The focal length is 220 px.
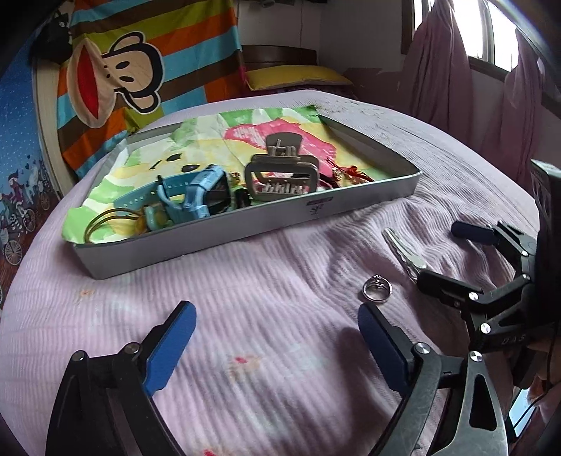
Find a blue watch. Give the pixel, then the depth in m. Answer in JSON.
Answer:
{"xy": [196, 191], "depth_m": 0.125}

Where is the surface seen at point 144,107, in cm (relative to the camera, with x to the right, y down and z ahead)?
(-79.5, -82.4, 91.5)

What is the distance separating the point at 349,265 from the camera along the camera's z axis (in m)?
0.156

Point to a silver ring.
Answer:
[377,288]

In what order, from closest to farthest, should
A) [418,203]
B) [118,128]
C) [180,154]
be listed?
[418,203] < [180,154] < [118,128]

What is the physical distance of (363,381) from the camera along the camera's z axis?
0.085m

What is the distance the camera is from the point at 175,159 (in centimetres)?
24.4

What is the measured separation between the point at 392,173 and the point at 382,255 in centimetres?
15.5

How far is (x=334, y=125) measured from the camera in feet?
1.066

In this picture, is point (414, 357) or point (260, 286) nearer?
point (414, 357)

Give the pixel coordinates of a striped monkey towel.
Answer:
(116,81)

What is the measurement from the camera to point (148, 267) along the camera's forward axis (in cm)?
13.1

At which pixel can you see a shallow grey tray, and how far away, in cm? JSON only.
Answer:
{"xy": [245, 228], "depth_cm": 14.9}

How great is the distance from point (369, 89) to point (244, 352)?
156.2 cm

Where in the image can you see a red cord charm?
[349, 172]

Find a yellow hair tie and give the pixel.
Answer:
[112,221]

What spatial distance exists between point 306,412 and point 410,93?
131.9 cm

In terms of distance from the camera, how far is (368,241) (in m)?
0.167

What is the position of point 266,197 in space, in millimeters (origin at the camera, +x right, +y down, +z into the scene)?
(-9, -41, 186)

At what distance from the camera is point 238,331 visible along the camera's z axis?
0.357 feet

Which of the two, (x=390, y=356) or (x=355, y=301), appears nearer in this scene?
(x=390, y=356)

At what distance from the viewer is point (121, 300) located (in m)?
0.105

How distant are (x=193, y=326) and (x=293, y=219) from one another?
0.344 feet
